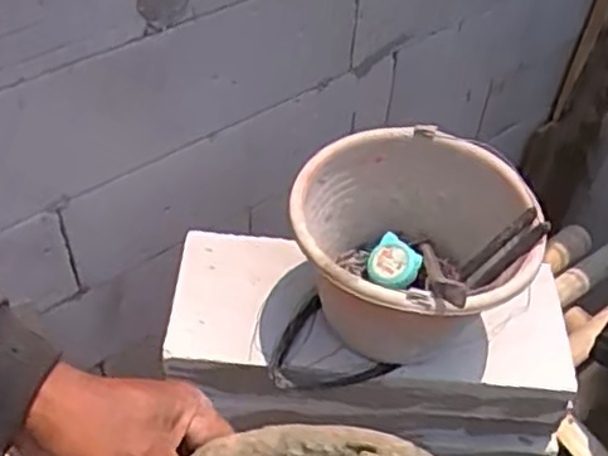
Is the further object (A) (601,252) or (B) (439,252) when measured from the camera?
(A) (601,252)

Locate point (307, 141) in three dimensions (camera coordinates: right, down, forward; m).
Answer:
(0.007, -0.147, 1.322)

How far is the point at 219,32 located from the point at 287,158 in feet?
1.093

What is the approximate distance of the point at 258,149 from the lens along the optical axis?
4.148 ft

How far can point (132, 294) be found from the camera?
1.230m

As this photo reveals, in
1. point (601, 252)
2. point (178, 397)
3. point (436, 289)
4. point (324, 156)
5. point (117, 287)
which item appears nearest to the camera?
point (178, 397)

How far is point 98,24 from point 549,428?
82.5 cm

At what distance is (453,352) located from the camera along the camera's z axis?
99.4 centimetres

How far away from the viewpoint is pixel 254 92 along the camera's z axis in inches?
45.67

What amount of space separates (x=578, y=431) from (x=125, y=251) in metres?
0.853

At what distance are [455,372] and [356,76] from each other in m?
0.540

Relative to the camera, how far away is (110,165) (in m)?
1.061

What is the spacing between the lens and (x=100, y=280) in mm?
1205

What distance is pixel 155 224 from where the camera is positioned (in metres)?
1.217

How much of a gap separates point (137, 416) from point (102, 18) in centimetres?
62.2

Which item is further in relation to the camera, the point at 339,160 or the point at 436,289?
the point at 339,160

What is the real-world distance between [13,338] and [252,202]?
948 mm

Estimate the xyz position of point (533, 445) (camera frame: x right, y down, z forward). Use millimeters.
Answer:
(346, 328, 1156)

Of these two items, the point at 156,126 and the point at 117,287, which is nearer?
the point at 156,126

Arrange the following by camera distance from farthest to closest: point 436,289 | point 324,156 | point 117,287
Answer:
point 117,287
point 324,156
point 436,289

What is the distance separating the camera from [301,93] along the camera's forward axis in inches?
48.09

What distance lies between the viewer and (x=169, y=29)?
38.64 inches

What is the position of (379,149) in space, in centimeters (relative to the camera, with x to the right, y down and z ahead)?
(9.6, -10.0, 97.8)
